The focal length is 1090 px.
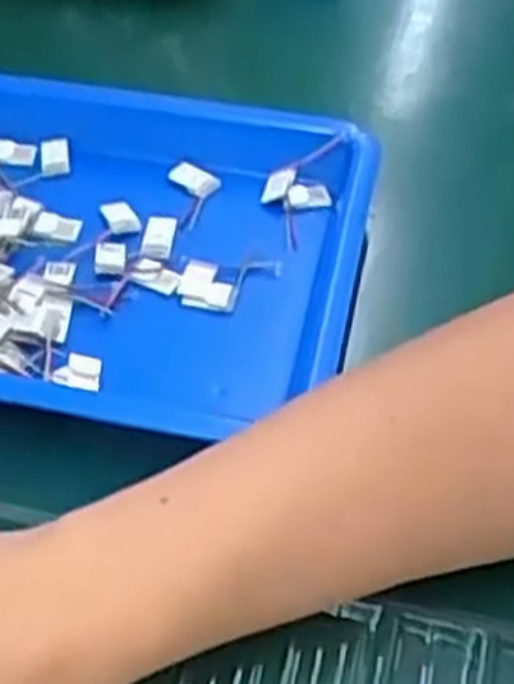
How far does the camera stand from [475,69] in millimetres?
505

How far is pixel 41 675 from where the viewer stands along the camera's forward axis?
0.874 ft

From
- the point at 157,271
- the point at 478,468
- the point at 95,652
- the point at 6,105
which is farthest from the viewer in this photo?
the point at 6,105

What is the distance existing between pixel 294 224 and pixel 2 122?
0.139 m

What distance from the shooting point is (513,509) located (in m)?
0.321

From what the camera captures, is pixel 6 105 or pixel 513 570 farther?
pixel 6 105

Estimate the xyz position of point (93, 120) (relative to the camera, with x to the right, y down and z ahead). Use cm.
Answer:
(-7.1, -9.5, 46.8)

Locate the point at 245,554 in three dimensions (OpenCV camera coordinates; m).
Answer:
(-0.003, 0.058, 0.296)

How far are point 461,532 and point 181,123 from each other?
225mm

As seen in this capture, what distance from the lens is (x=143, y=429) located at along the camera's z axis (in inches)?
13.89

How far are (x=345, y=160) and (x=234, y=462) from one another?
0.606 ft

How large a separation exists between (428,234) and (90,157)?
0.155 meters

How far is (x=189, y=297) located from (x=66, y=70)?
0.238m

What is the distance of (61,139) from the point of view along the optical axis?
469mm

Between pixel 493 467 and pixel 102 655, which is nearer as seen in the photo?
pixel 102 655

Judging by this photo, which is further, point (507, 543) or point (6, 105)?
point (6, 105)

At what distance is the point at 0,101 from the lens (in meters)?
0.474

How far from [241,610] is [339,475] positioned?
47mm

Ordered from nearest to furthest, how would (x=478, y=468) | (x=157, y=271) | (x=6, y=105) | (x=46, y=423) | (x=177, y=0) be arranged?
(x=478, y=468)
(x=46, y=423)
(x=157, y=271)
(x=6, y=105)
(x=177, y=0)

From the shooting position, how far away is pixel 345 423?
1.016 feet

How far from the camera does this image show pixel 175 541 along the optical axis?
0.290 meters

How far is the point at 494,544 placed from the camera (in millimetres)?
326

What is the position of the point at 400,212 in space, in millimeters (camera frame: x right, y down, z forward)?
(64, -58, 495)
